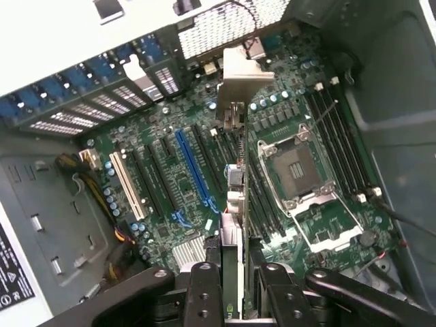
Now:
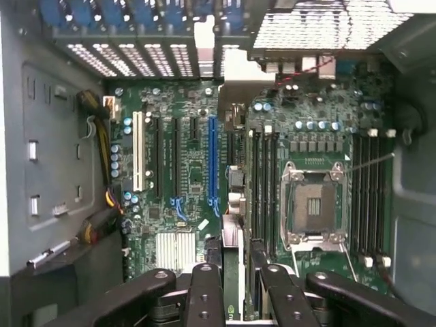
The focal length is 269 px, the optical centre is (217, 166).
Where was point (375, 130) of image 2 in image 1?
[320, 83]
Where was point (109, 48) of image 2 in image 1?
[64, 114]
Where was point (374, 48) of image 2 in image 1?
[286, 16]
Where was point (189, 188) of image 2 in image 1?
[183, 199]
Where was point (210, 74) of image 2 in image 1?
[160, 95]
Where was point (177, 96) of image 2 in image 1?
[141, 125]
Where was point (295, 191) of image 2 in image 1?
[274, 164]
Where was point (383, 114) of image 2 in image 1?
[323, 66]
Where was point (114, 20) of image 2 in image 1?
[57, 91]
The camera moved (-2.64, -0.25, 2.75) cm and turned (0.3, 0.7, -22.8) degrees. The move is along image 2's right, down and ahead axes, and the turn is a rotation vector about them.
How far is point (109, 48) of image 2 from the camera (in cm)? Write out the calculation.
Match in image 1: (64, 114)
Lens distortion: small
With the camera's turn undone = (64, 114) rotated by (-0.3, -0.7, 22.8) degrees = (92, 59)
Disparity in x = 92 - 109 = -17 px
Pixels from centre = 92 - 217 = -125 px
Depth = (focal length * move right - pixels from centre * move ahead) / disparity = (269 * (-2.64) - (-125) * 2.75) / (-17) = (-710.16 - (-343.75)) / (-17) = -366.41 / (-17) = 21.6 cm
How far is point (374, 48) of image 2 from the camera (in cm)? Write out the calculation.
Match in image 1: (286, 16)
Lens distortion: small
With the camera's turn undone = (286, 16) rotated by (-0.3, -0.7, 22.8) degrees = (334, 56)
Disparity in x = 334 - 374 = -40 px
Pixels from centre = 334 - 217 = 117 px
Depth = (focal length * move right - pixels from centre * move ahead) / disparity = (269 * (-2.64) - 117 * 2.75) / (-40) = (-710.16 - 321.75) / (-40) = -1031.91 / (-40) = 25.8 cm
